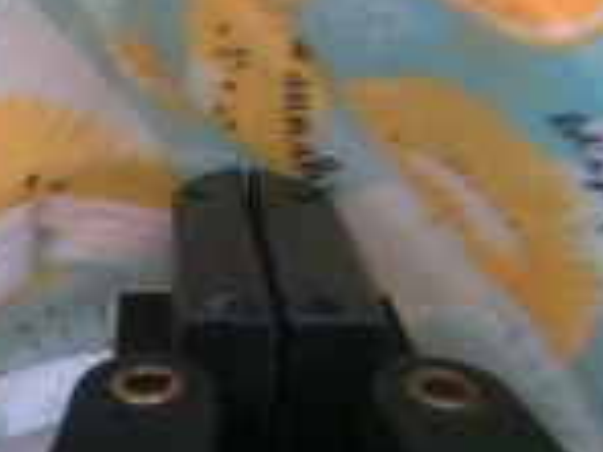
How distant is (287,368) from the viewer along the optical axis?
0.083m

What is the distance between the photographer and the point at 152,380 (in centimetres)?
7.5

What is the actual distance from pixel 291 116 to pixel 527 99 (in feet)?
0.114

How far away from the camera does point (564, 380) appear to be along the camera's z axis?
0.388 ft

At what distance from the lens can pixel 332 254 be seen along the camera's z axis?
0.092 metres

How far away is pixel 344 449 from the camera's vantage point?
8.3 centimetres

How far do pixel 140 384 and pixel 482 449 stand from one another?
2.7cm

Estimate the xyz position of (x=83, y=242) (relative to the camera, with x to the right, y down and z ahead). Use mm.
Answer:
(-31, 2, 124)

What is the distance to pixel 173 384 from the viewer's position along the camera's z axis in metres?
0.074

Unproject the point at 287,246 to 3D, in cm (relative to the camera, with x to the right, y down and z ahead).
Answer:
(-0.2, 0.2, 9.3)

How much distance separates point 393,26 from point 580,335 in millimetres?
54

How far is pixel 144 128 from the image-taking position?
138mm

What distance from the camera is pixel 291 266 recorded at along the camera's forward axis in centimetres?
8.9

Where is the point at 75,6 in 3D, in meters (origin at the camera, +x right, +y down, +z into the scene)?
(-0.040, -0.039, 0.152)

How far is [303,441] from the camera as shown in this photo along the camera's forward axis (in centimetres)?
8.3

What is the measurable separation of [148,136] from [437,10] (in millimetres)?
50

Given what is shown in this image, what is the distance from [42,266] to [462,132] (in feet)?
0.212

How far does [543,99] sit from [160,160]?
5.7 cm
